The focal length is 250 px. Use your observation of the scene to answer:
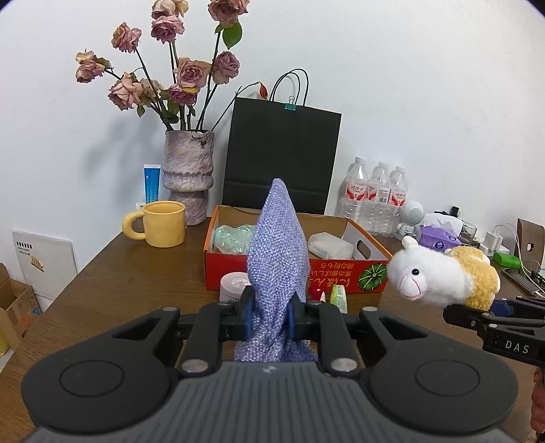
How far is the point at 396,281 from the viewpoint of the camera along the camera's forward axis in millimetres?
206

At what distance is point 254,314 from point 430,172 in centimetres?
86.2

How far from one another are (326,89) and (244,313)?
2.293 feet

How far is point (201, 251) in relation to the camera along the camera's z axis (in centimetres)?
52.0

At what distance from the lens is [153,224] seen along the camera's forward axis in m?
0.487

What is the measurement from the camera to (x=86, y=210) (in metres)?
0.705

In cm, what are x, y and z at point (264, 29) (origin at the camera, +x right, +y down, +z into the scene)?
(-1.6, -55.9, 55.0)

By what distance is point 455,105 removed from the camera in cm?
64.4

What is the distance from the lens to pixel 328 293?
1.400 feet

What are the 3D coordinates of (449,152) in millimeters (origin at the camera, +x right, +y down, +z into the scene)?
(634, -272, 707)

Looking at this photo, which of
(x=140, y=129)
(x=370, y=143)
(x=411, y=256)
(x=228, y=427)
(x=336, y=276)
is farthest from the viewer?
(x=370, y=143)

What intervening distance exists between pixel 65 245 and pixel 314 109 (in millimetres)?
966

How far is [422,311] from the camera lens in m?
0.393

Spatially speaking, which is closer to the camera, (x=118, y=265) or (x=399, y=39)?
(x=118, y=265)

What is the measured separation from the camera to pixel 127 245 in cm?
49.2

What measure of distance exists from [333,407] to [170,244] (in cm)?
52.0

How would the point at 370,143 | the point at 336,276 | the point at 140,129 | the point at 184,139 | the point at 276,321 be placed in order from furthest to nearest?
the point at 370,143
the point at 140,129
the point at 184,139
the point at 336,276
the point at 276,321

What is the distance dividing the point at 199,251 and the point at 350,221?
368 millimetres

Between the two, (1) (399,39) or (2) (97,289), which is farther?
(1) (399,39)

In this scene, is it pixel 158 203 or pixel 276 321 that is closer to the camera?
pixel 276 321

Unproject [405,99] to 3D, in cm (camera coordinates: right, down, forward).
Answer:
(42.3, -40.6, 64.1)

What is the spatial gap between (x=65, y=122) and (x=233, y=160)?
63.2 centimetres

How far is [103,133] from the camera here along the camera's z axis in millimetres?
624
